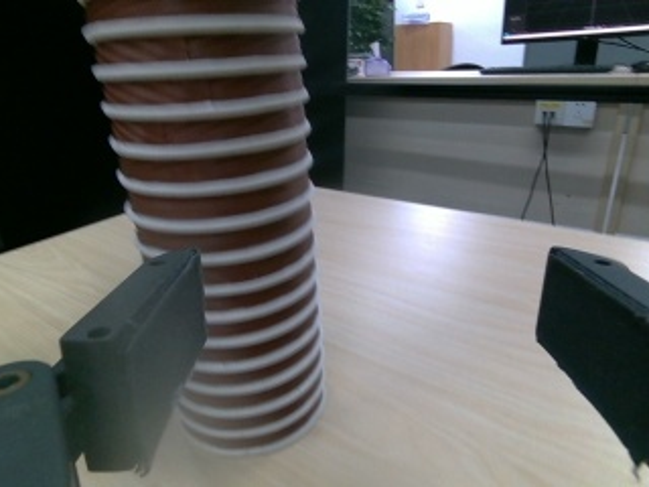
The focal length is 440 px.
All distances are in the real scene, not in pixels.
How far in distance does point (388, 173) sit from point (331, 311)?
1546 mm

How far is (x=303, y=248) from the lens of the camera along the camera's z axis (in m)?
0.207

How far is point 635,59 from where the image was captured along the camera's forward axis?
1.580m

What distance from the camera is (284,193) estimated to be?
0.622 feet

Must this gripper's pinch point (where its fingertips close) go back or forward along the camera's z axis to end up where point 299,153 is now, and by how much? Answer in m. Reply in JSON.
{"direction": "forward", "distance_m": 0.081}

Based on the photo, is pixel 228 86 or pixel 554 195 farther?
pixel 554 195

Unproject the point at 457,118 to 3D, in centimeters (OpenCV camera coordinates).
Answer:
(48.0, -45.0, 157.9)

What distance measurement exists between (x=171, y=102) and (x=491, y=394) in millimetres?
231

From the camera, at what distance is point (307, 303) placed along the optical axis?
0.219 m

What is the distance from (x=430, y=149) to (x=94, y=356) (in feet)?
5.640

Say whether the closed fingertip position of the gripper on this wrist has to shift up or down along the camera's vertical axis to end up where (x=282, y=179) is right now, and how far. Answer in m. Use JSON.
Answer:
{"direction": "up", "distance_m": 0.033}

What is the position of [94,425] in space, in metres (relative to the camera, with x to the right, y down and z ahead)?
(-0.035, 0.027, 0.067)

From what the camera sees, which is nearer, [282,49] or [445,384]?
[282,49]

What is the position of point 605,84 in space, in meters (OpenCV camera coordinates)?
(0.737, -0.418, 1.133)

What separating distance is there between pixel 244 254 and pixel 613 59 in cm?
194.5

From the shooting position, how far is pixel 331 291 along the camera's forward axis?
1.251 feet

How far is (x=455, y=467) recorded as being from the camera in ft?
0.706

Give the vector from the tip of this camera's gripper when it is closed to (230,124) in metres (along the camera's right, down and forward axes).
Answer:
(-0.046, -0.051, 0.055)

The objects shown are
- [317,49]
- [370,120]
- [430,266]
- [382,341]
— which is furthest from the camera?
[370,120]

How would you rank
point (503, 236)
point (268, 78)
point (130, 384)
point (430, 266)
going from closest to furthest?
1. point (130, 384)
2. point (268, 78)
3. point (430, 266)
4. point (503, 236)

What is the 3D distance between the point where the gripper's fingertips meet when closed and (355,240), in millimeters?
370

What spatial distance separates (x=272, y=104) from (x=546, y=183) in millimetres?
1517

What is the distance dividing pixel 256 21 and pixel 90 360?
136 millimetres

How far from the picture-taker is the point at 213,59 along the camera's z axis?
0.157 meters

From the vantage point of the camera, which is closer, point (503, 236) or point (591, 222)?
point (503, 236)

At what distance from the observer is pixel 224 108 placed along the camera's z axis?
0.162 meters

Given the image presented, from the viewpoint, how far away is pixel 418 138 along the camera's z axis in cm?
169.8
